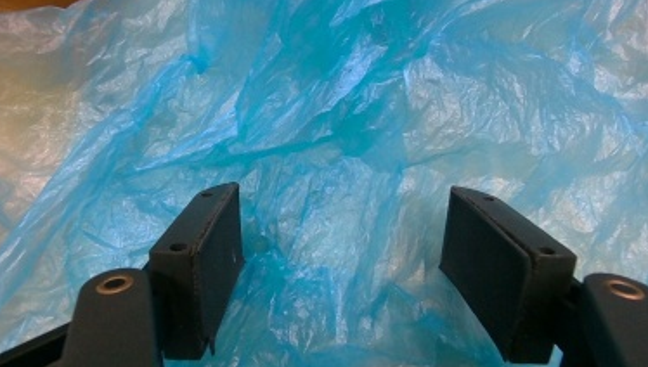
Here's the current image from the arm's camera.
**distance camera the spot at (220, 217)
Answer in a sentence.**
Measured from the camera, the spot at (220, 217) is 7.7 cm away.

**distance camera the spot at (207, 321)
Answer in a sentence.**
Measured from the camera, the spot at (207, 321) is 6.8 cm away.

**distance camera the spot at (186, 184)
Answer in a sentence.**
Measured from the camera, the spot at (186, 184) is 10.8 cm away.

**distance camera the spot at (278, 118)
Answer in a sentence.**
Measured from the camera, the spot at (278, 118) is 11.3 cm away.

